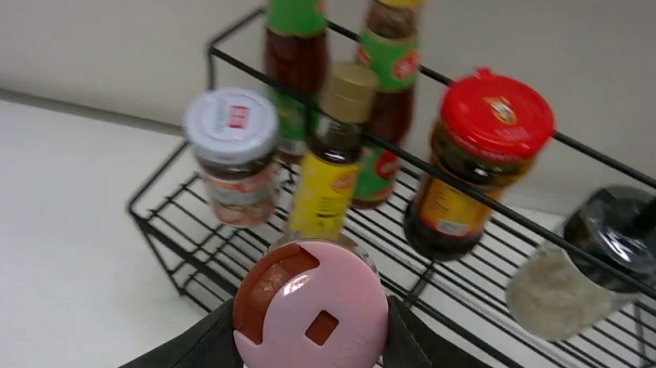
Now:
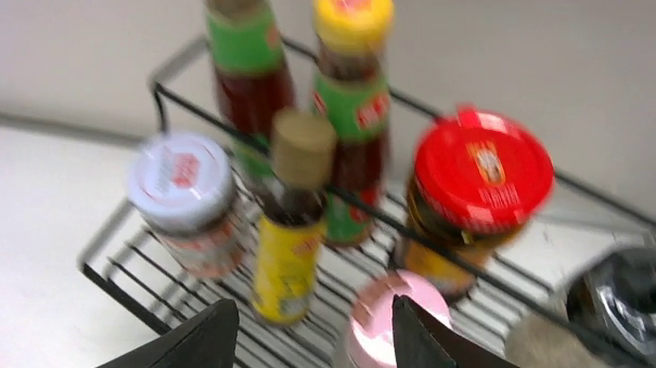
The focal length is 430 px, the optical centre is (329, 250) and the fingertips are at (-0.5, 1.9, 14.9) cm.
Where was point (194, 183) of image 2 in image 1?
[245, 126]
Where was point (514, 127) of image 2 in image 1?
[523, 85]
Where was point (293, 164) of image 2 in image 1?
[342, 99]
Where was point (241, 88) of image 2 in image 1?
[289, 48]
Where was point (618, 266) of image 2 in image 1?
[606, 201]
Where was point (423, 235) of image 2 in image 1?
[445, 171]
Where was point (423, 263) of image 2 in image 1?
[439, 206]
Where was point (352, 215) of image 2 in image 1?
[377, 171]
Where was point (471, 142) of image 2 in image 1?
[488, 93]
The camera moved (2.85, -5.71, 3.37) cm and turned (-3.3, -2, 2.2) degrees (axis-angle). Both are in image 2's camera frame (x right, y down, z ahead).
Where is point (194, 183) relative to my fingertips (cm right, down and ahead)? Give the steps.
Same point in image 1: (245, 126)
Lens distortion: small
Corrected for the turn = (245, 126) rotated by (3.3, 2, -2.2) degrees = (254, 103)
Shift in y = 103 - 183 = -80 px
Pixels from centre = 103 - 250 = -147 px
Depth = (focal length * move down - pixels from centre * move ahead) / shift = (430 * (-5.71) - (-147) * 3.37) / (-80) = (-2455.3 - (-495.39)) / (-80) = -1959.91 / (-80) = 24.5 cm
Right of the camera = (x - centre x) * depth / focal length = (194 - 329) * 24.5 / 430 = -7.7 cm
Down from the camera = (y - centre y) * depth / focal length = (183 - 250) * 24.5 / 430 = -3.8 cm
Offset = (right, down, depth) - fingertips = (-7.7, -3.8, 24.5) - (-0.5, 1.9, 14.9) = (-7.2, -5.7, 9.6) cm
If I closed now, would that point be between the fingertips? no
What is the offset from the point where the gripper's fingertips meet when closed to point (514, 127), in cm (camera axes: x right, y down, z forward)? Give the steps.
Same point in image 1: (523, 85)
Lens distortion: small
Corrected for the turn = (523, 85) rotated by (3.3, 2, -2.2) degrees = (539, 45)
Shift in y = 45 - 127 = -82 px
Pixels from centre = 45 - 250 = -205 px
Depth = (focal length * move down - pixels from centre * move ahead) / shift = (430 * (-5.71) - (-205) * 3.37) / (-82) = (-2455.3 - (-690.85)) / (-82) = -1764.45 / (-82) = 21.5 cm
Right of the camera ~ 9.4 cm
Down from the camera ~ -6.3 cm
Offset = (right, down, depth) - fingertips = (9.4, -6.3, 21.5) - (-0.5, 1.9, 14.9) = (9.9, -8.2, 6.6) cm
If I closed now, would that point be between the fingertips? no
